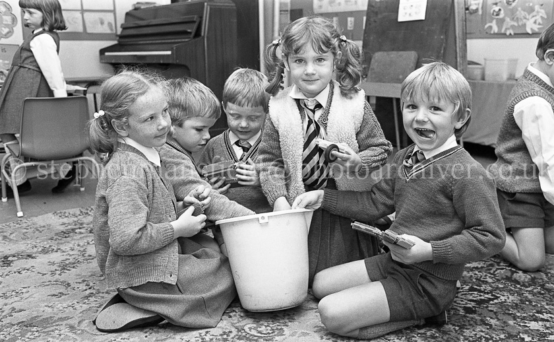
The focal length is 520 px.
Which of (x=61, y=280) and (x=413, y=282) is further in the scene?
(x=61, y=280)

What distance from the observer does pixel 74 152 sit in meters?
2.95

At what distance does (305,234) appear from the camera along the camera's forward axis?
1.58m

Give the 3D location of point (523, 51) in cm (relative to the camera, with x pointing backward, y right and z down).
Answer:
(-405, 194, -93)

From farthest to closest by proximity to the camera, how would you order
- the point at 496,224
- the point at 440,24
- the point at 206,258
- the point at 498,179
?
the point at 440,24 → the point at 498,179 → the point at 206,258 → the point at 496,224

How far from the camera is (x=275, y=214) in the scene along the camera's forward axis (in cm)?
147

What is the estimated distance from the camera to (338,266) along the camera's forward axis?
1.70 meters

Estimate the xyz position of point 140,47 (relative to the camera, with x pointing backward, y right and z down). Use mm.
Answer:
(-4480, -1181, -1067)

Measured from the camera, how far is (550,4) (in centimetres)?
386

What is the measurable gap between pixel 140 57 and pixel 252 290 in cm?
332

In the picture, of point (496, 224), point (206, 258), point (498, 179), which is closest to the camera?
point (496, 224)

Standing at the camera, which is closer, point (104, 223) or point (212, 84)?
point (104, 223)

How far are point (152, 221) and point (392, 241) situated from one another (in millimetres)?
687

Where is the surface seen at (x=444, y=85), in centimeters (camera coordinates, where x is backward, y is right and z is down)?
(-143, 46, -24)

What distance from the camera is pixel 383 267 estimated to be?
1596 millimetres

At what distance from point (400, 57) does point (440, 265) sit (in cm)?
254

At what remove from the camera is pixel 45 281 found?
1888 millimetres

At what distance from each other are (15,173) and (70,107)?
1.64ft

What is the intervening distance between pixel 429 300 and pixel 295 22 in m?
0.99

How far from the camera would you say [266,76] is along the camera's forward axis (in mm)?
2172

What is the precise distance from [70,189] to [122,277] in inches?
83.0

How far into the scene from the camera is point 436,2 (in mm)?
3516

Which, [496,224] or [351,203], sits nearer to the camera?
[496,224]
